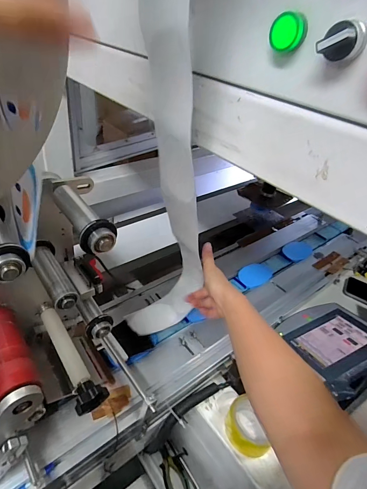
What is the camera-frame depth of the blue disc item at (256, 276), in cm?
84.1
